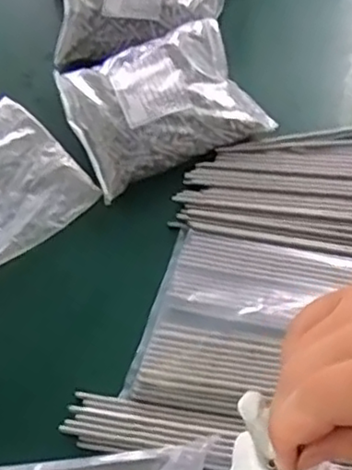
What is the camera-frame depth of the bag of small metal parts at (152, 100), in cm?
72.7
